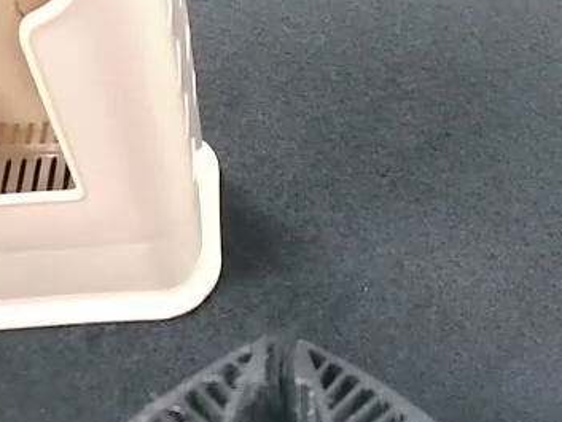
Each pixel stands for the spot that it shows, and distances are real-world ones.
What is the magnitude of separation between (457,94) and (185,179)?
124 mm

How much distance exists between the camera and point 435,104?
0.26 m

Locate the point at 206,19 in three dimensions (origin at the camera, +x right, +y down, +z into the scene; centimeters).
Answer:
(-2.9, -7.4, 28.5)

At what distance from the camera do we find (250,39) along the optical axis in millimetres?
278

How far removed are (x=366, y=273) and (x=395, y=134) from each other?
0.188 ft

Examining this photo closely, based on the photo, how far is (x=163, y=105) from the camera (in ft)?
0.50

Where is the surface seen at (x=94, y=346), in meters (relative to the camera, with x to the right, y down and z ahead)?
(-0.051, 0.037, 0.201)

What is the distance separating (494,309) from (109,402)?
0.363 feet

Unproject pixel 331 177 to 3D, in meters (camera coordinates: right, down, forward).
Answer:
(0.017, -0.011, 0.238)

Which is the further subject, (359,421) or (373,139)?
(373,139)

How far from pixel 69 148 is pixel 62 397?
0.07 meters

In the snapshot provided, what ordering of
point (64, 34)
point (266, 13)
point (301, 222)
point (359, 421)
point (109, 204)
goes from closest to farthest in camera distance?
point (359, 421)
point (64, 34)
point (109, 204)
point (301, 222)
point (266, 13)

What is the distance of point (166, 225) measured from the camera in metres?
0.18

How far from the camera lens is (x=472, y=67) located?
0.879ft

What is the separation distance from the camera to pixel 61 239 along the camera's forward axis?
187 mm

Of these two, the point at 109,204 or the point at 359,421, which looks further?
the point at 109,204

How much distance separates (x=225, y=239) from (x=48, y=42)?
99 millimetres

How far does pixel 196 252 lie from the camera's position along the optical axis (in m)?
0.20

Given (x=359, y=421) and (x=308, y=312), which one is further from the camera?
(x=308, y=312)

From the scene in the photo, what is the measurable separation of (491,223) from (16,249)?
139 mm

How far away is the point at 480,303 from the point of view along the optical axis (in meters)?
0.21

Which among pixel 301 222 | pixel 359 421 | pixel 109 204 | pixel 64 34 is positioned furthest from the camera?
pixel 301 222

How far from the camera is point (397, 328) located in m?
0.20
